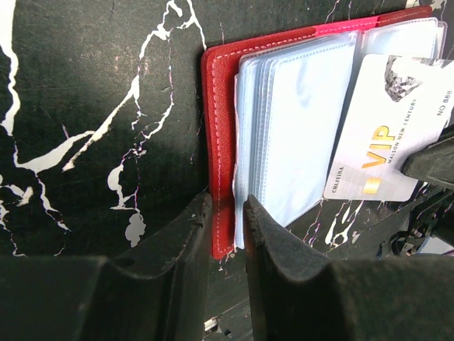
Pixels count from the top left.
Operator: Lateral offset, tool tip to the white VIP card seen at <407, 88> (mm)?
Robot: right by 86 mm
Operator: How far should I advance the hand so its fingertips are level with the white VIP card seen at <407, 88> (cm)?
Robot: ~4.5 cm
